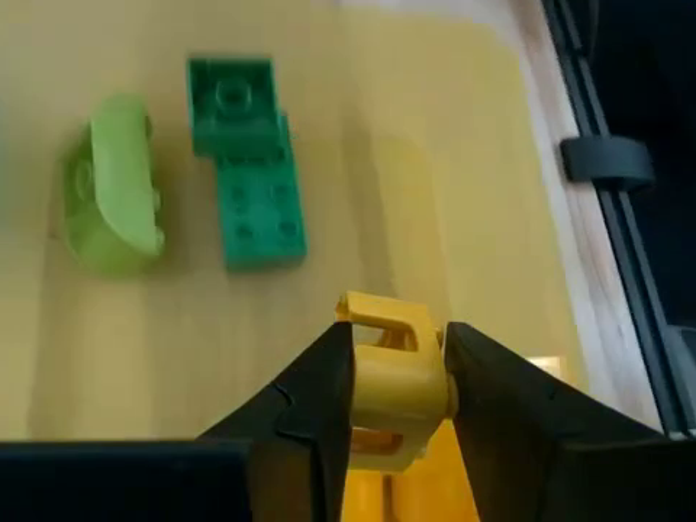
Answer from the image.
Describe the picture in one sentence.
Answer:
A black gripper holds a yellow plastic piece above a pale wooden surface, with dark green studded bricks and a lime green curved piece lying nearby.
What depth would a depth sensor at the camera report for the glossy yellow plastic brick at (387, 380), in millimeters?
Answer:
89 millimetres
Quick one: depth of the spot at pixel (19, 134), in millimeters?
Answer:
191 millimetres
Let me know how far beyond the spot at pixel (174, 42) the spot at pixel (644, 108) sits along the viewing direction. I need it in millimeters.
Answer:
370 millimetres
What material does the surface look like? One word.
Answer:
Wood
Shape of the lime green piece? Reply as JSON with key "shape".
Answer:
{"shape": "curved"}
